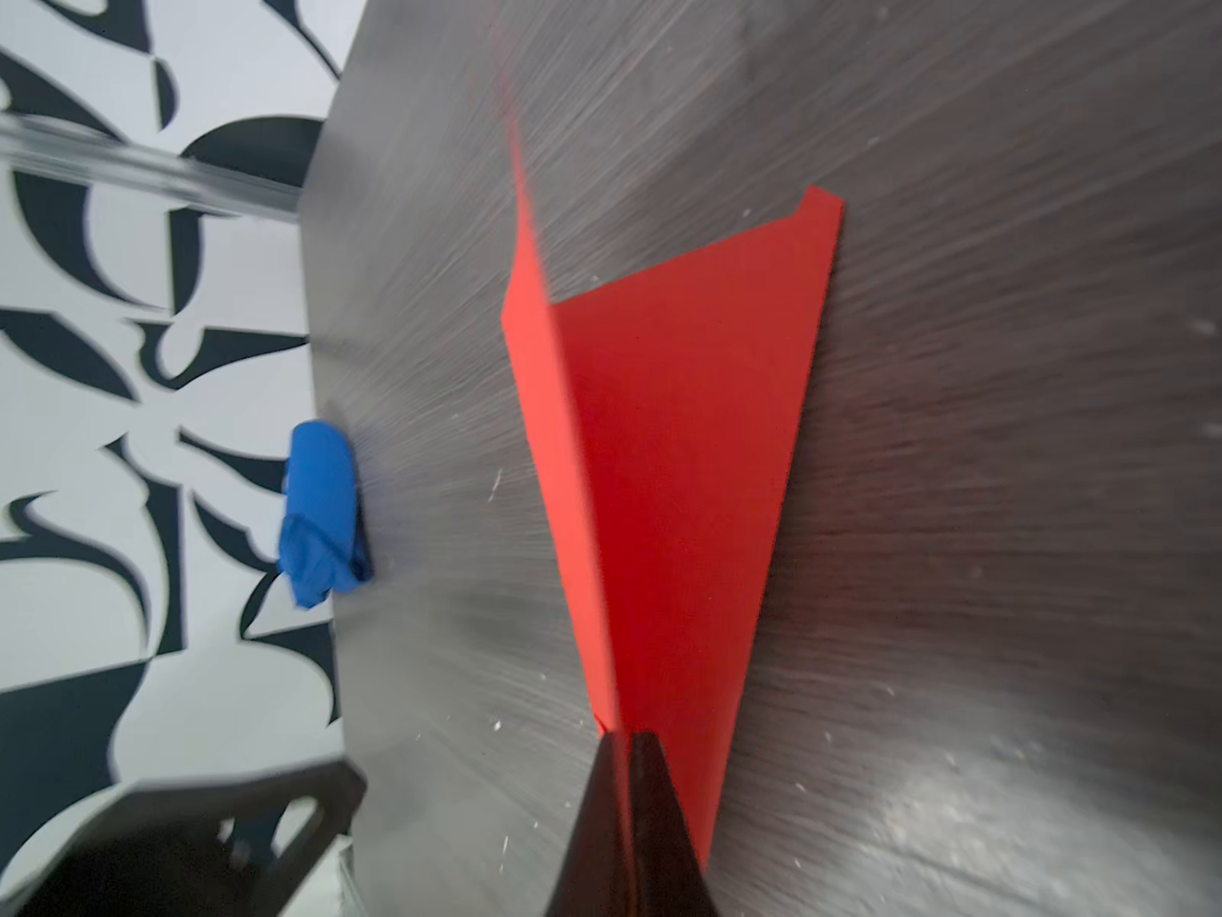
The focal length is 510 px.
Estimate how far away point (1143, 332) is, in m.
0.08
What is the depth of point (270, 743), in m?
0.58
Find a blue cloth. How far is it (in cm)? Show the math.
Pixel: (323, 536)
Opposite edges: (301, 424), (329, 591)
Apparent size = √((329 - 301)² + (591 - 424)²) = 169 px
True size ≈ 15.1 cm
Depth = focal length · true size / apparent size = 510 · 15.1 / 169 = 45.6 cm
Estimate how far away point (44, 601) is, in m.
0.49
